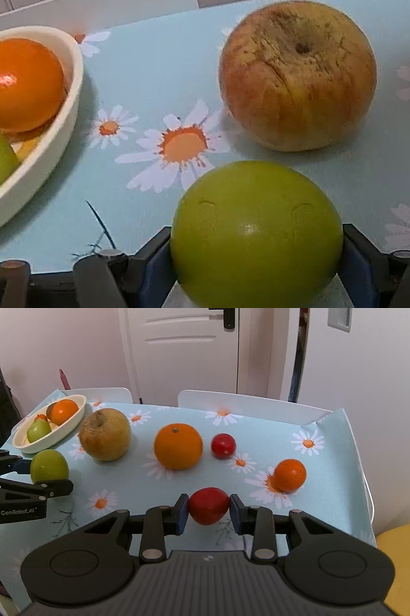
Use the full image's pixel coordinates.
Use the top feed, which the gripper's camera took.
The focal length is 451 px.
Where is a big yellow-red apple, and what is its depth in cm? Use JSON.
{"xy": [299, 76], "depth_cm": 18.0}
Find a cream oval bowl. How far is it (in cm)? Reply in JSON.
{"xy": [48, 138], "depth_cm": 19.9}
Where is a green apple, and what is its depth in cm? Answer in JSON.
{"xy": [257, 239], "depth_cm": 11.6}
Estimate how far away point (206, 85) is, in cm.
26.8
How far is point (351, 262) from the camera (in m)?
0.123
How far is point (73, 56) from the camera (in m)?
0.249
